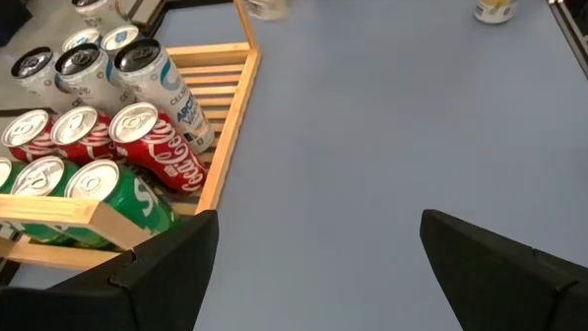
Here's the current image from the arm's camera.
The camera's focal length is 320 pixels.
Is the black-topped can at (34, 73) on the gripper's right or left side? left
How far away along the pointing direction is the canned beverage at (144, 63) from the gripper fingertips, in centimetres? 24.0 cm
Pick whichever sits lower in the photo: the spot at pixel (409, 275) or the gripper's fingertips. the spot at pixel (409, 275)
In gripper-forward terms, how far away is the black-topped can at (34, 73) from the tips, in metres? 0.259 m
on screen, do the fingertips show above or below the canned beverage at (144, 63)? below
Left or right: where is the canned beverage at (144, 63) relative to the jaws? left
